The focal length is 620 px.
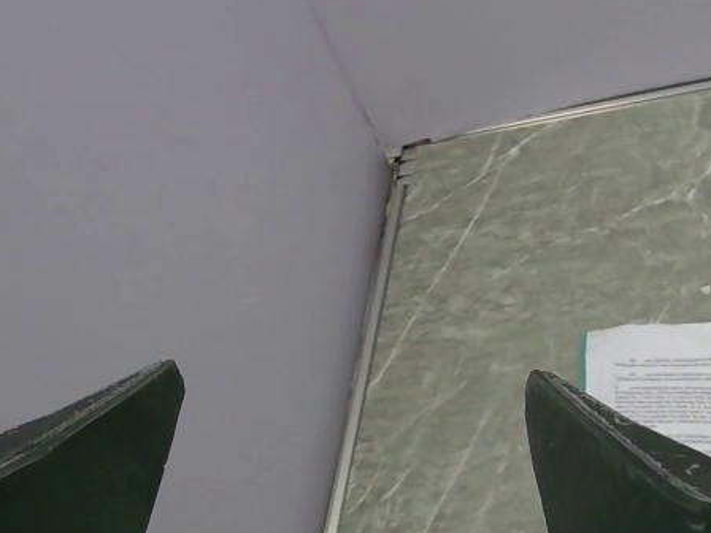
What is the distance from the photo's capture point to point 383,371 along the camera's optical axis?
2.107 ft

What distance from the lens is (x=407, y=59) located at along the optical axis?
75.7cm

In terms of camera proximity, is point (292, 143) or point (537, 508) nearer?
point (537, 508)

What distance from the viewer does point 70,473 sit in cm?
9.5

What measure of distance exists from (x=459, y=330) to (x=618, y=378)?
0.539ft

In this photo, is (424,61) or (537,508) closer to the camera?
(537,508)

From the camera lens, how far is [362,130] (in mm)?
801

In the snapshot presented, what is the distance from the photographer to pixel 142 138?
445 mm

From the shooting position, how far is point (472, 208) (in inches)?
28.88

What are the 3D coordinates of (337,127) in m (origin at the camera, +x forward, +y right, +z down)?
(0.736, -0.021, -0.161)

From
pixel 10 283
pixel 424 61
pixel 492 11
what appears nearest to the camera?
pixel 10 283

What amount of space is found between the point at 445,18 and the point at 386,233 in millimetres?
254

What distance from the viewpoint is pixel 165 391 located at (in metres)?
0.137

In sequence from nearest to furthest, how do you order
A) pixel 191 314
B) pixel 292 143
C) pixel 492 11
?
pixel 191 314, pixel 292 143, pixel 492 11

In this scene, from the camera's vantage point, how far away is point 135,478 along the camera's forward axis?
12.0cm

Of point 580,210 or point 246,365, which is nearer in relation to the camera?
point 246,365

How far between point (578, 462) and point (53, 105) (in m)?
0.376

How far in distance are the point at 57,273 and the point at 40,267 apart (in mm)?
12

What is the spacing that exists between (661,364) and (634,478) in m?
0.499

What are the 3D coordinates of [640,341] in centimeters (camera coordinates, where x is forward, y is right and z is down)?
(54.2, 25.4, 6.7)

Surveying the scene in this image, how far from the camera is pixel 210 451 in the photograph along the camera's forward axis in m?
0.466

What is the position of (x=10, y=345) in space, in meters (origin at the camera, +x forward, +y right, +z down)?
(0.334, -0.184, 0.042)

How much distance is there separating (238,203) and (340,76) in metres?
0.293
